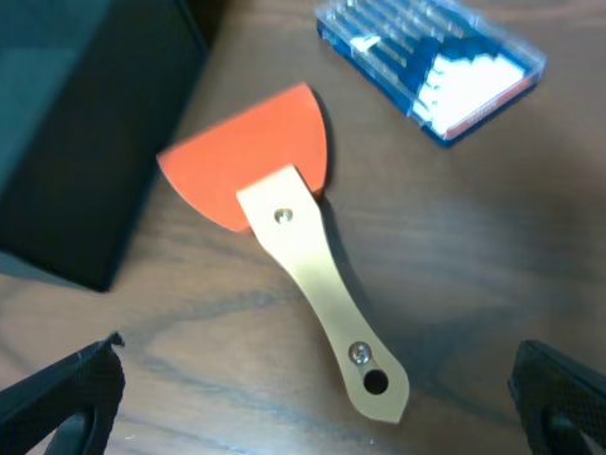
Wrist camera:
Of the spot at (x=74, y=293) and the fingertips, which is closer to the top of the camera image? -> The spot at (x=74, y=293) is nearer the top of the camera image than the fingertips.
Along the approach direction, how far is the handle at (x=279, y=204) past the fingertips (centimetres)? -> The along-axis distance from the fingertips to the handle at (x=279, y=204) works out to 12.2 cm.
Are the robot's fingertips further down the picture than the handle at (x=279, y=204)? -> Yes.
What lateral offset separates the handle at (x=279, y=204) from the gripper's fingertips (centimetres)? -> The arm's lateral step to align the jaws with the handle at (x=279, y=204) is 1.8 cm left.
